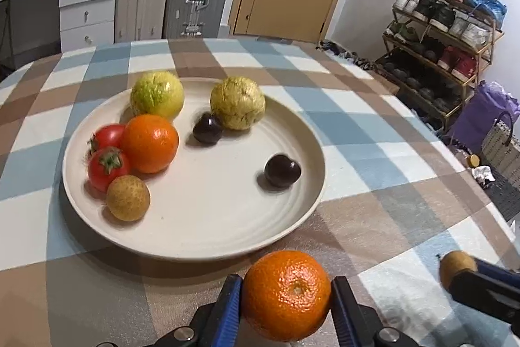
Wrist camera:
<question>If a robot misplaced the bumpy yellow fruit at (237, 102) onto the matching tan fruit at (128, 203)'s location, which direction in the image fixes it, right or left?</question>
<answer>right</answer>
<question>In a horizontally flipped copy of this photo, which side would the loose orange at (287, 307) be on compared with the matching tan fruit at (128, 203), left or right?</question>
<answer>left</answer>
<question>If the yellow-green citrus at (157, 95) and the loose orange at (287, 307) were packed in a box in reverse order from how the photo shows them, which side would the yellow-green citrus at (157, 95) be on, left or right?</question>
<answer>right</answer>
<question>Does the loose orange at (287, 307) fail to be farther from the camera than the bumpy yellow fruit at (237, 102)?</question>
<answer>yes</answer>
